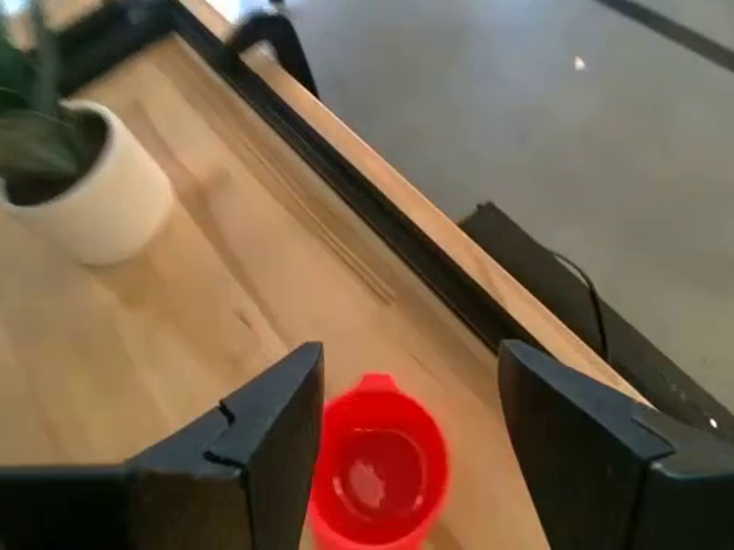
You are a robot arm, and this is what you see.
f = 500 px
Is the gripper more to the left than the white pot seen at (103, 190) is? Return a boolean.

False

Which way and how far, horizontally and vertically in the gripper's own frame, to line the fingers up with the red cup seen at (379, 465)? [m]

Shift 0.006 metres left and 0.143 metres down.

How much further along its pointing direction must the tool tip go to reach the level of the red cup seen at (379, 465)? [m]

Still 0.128 metres.

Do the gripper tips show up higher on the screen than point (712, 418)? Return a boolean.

True.

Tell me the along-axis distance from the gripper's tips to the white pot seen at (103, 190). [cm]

The white pot seen at (103, 190): 23.2 centimetres.

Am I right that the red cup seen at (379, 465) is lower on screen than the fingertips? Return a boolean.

True.

